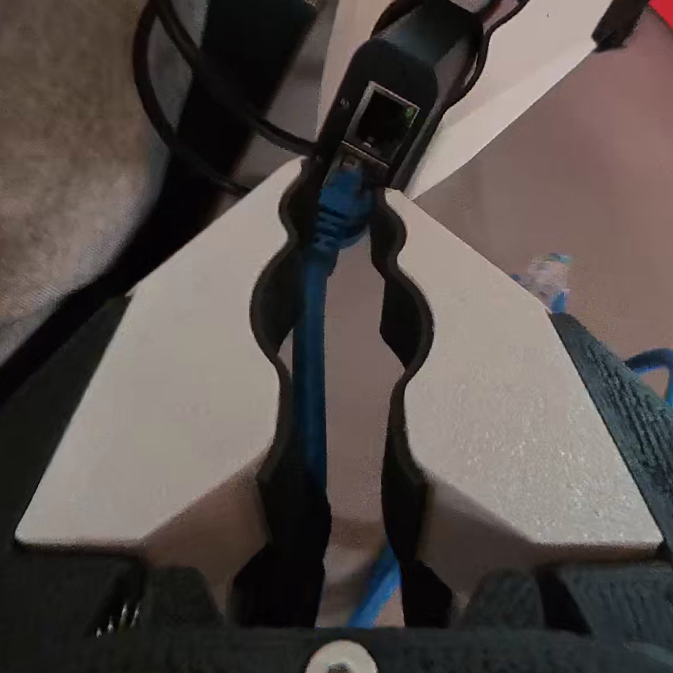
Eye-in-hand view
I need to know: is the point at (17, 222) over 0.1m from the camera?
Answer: yes
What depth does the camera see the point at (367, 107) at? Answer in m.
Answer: 0.141m
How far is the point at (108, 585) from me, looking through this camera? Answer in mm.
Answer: 66mm
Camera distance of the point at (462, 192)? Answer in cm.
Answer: 29.9cm
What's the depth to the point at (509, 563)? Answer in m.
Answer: 0.069m
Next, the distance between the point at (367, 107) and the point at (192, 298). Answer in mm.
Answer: 70mm
